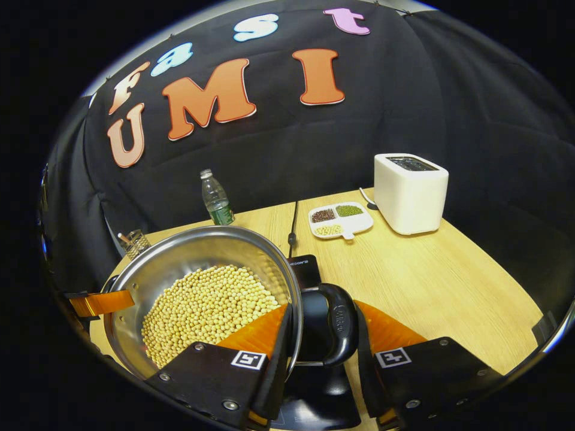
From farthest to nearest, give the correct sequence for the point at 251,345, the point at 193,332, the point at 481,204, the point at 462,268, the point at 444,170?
the point at 481,204 > the point at 444,170 > the point at 462,268 > the point at 193,332 > the point at 251,345

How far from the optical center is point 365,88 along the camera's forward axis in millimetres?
493

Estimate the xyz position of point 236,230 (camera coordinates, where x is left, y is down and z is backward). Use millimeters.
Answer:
(61, 20, -222)

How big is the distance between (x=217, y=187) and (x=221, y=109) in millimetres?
349

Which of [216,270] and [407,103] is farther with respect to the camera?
[407,103]

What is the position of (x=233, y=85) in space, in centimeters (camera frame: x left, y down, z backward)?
(21.1, -50.5, -49.7)

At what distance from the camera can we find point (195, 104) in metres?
0.518

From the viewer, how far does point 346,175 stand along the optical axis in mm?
666

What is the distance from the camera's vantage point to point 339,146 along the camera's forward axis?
0.615 meters

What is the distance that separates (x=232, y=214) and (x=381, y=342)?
19.27 inches

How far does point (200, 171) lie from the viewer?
2.165 feet

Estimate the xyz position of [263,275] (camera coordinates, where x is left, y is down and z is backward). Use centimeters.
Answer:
(3.0, 7.7, -21.0)

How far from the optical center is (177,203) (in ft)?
2.282

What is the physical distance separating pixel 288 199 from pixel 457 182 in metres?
0.727

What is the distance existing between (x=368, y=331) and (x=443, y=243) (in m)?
0.333

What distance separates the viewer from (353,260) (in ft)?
1.089

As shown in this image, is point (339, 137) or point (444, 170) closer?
point (444, 170)

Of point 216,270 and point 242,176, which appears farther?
point 242,176

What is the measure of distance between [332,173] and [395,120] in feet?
1.129

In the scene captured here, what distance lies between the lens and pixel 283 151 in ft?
2.071

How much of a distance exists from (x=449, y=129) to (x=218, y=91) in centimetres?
91.8

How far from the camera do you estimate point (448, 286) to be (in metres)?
0.199

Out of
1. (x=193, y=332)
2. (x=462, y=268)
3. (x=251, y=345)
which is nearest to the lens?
(x=251, y=345)
